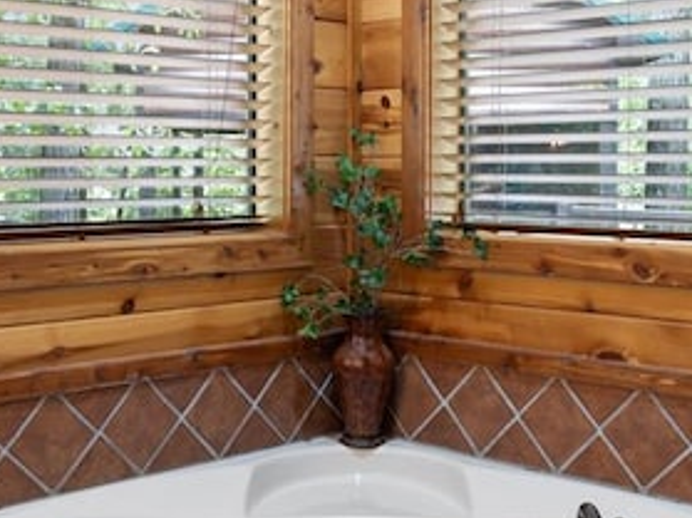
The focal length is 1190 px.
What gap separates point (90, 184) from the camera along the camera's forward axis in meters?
2.41

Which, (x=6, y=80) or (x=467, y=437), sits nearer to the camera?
(x=6, y=80)

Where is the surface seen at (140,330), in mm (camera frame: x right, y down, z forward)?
(-427, 148, 2486)

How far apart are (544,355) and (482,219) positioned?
35 cm

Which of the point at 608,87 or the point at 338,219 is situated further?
the point at 338,219

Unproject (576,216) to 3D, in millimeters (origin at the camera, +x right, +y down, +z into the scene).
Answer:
(481, -89, 2491)

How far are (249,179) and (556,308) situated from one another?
2.43ft

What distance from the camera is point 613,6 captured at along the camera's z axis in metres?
2.38

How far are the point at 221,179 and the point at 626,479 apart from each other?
106cm

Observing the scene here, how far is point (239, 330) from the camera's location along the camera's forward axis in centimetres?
266

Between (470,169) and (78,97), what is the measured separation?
2.90 ft

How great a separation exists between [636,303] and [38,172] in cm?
121

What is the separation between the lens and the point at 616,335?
2401 millimetres

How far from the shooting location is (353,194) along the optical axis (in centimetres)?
273

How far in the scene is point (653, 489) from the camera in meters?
2.34

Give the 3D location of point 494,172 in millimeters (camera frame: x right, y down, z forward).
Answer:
(330, -193, 2641)

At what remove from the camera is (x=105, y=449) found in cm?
242

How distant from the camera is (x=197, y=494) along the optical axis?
7.83 feet

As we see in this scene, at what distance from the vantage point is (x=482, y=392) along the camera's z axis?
8.62 ft

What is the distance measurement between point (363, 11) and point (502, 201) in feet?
1.92

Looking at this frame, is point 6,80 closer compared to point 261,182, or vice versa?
point 6,80
